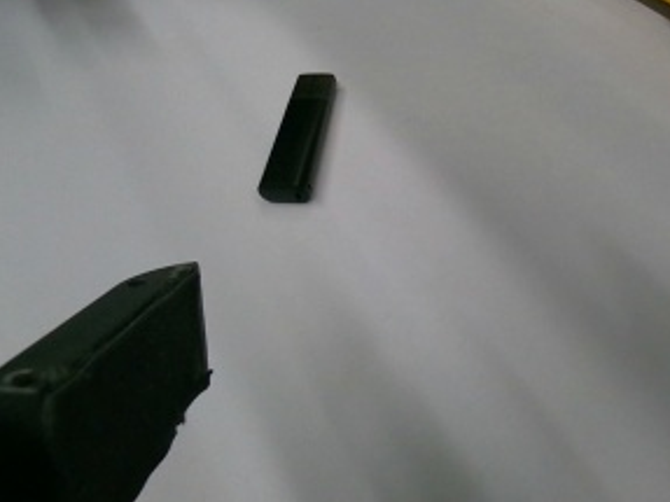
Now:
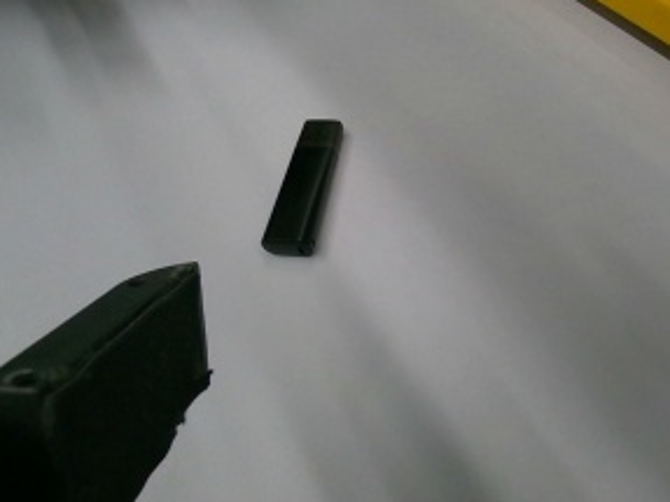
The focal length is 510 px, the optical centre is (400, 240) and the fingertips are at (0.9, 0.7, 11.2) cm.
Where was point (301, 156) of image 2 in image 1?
[295, 107]
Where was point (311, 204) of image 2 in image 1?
[307, 151]
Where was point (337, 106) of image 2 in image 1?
[329, 62]
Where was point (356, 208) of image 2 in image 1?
[351, 158]
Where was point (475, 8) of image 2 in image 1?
out of view
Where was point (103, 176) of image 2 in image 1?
[98, 136]
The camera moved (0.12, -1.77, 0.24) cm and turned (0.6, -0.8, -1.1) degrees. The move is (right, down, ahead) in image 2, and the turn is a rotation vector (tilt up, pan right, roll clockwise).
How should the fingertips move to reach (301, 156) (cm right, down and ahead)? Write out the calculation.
Match in image 1: (295, 107)
Lens distortion: small
With the camera's turn undone = (295, 107) rotated by (-0.6, 0.8, 1.1) degrees = (305, 111)
Disparity in y = 111 - 156 = -45 px
Pixels from centre = 111 - 240 = -129 px
Depth = (focal length * move down - pixels from centre * move ahead) / disparity = (510 * (-1.77) - (-129) * 0.24) / (-45) = (-902.7 - (-30.96)) / (-45) = -871.74 / (-45) = 19.4 cm
Right of the camera = (x - centre x) * depth / focal length = (301 - 400) * 19.4 / 510 = -3.8 cm
Down from the camera = (y - centre y) * depth / focal length = (156 - 240) * 19.4 / 510 = -3.2 cm
From the fingertips = (right, down, depth) - fingertips = (-3.8, -3.2, 19.4) - (0.9, 0.7, 11.2) = (-4.7, -3.9, 8.2) cm
Between the fingers? no
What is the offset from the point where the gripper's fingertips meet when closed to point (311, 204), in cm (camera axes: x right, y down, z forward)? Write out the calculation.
Match in image 1: (307, 151)
Lens distortion: small
With the camera's turn undone = (307, 151) rotated by (-0.6, 0.8, 1.1) degrees = (316, 155)
Disparity in y = 155 - 204 = -49 px
Pixels from centre = 155 - 240 = -85 px
Depth = (focal length * move down - pixels from centre * move ahead) / disparity = (510 * (-1.77) - (-85) * 0.24) / (-49) = (-902.7 - (-20.4)) / (-49) = -882.3 / (-49) = 18.0 cm
Right of the camera = (x - centre x) * depth / focal length = (311 - 400) * 18.0 / 510 = -3.1 cm
Down from the camera = (y - centre y) * depth / focal length = (204 - 240) * 18.0 / 510 = -1.3 cm
From the fingertips = (right, down, depth) - fingertips = (-3.1, -1.3, 18.0) - (0.9, 0.7, 11.2) = (-4.0, -2.0, 6.8) cm
Between the fingers? no
